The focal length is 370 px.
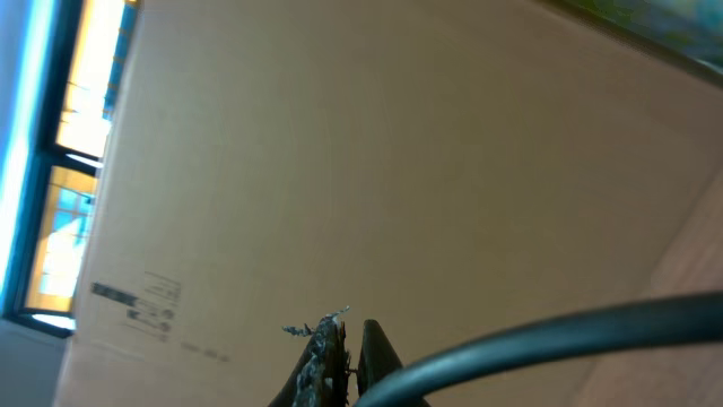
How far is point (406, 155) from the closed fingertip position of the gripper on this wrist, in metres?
0.401

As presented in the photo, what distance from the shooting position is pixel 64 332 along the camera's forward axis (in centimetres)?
267.2

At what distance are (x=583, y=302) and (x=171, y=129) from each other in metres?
0.616

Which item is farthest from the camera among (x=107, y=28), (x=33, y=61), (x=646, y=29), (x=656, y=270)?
(x=107, y=28)

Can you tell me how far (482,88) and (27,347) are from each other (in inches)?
144.73

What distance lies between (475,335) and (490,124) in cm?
30.1

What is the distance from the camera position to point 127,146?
486 mm

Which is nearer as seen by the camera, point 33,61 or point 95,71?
point 33,61

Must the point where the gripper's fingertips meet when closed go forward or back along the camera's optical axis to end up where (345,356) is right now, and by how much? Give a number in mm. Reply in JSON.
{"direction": "back", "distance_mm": 22}

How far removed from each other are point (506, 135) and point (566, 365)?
14.13 inches

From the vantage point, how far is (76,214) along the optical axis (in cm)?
246.3

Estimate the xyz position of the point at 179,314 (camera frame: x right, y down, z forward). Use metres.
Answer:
(-0.269, 0.169, 0.546)

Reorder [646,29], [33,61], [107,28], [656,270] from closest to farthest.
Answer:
[646,29] → [656,270] → [33,61] → [107,28]

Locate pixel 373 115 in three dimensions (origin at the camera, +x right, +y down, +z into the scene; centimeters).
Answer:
(1.9, -10.9, 46.8)

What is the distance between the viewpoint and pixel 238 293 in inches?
21.01

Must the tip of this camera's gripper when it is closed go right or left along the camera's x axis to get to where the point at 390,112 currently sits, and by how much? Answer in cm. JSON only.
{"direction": "right", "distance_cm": 4.1}

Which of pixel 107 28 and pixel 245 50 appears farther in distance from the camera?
pixel 107 28

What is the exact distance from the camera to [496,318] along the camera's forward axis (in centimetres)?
52.9

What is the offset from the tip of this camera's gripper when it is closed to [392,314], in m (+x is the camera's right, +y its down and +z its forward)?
(0.050, 0.129, 0.438)

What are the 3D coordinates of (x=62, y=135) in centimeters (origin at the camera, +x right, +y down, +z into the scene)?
(-176.9, -39.8, 217.2)

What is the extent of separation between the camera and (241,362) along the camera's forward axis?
1.846 ft

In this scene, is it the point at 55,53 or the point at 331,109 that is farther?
the point at 55,53

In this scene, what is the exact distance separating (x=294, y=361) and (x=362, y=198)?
276 millimetres

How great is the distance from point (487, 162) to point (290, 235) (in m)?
0.282

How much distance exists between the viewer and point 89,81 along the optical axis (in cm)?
209.6

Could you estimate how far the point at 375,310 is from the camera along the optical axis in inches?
20.95

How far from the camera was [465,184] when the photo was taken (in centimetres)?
48.7
